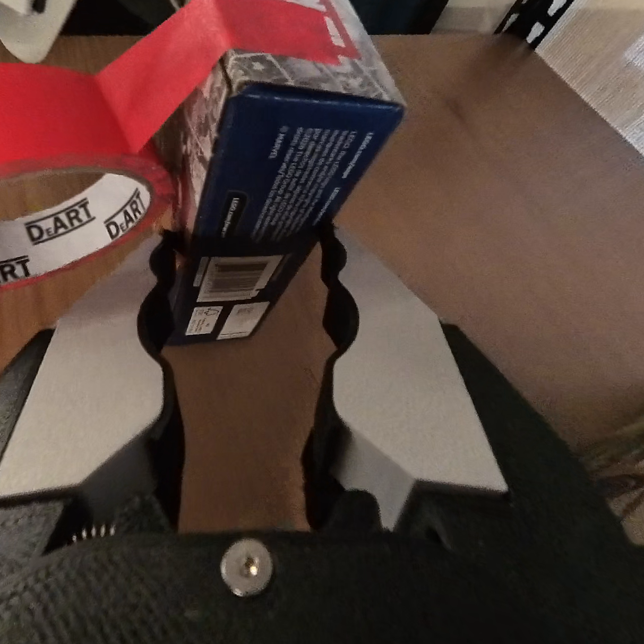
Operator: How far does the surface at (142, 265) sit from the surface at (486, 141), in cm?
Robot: About 34.7 cm.
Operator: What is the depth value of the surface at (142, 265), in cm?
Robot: About 10.5 cm.
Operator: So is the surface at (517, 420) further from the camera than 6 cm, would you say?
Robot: Yes.
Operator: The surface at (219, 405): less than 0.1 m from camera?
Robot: No.
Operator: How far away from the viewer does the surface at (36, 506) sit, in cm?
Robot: About 5.8 cm.
